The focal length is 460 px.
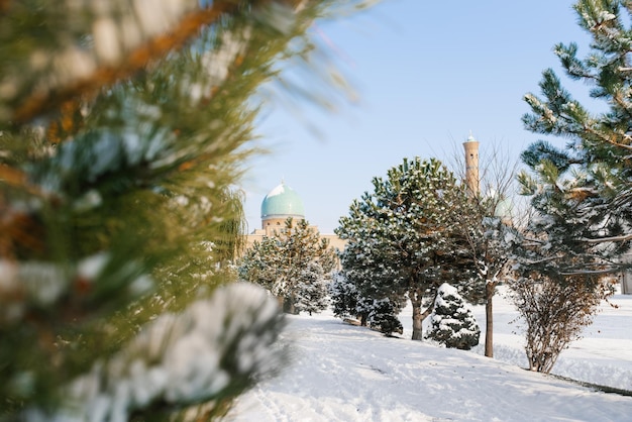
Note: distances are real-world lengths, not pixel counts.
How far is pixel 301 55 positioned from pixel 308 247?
33.7m

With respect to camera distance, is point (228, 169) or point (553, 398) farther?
point (553, 398)

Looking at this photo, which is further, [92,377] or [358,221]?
[358,221]

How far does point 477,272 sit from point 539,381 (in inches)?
274

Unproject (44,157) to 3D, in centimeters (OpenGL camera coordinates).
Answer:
(-47, 9, -81)

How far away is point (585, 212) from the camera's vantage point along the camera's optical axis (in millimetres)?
7988

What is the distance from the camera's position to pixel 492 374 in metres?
12.3

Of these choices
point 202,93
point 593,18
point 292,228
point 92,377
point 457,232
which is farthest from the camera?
point 292,228

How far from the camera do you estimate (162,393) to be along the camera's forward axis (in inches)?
27.8

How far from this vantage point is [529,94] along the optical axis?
27.7 feet

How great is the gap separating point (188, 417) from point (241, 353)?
35cm

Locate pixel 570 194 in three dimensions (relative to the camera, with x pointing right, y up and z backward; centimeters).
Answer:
(411, 27, -742)

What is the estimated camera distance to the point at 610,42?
722 cm

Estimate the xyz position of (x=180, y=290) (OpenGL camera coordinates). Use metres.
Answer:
(-0.40, -0.23, -1.35)

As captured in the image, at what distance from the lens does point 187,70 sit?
91 cm

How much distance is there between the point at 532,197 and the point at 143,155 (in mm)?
8083

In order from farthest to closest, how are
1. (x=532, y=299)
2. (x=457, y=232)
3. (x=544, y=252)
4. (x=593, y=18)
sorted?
(x=457, y=232) → (x=532, y=299) → (x=544, y=252) → (x=593, y=18)

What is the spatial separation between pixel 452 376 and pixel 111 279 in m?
12.7

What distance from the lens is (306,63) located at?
1.01m

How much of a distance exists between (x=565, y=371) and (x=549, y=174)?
12026 millimetres

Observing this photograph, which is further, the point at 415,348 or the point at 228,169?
the point at 415,348

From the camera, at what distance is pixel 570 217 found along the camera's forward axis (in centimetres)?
782

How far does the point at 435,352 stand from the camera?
15047 millimetres
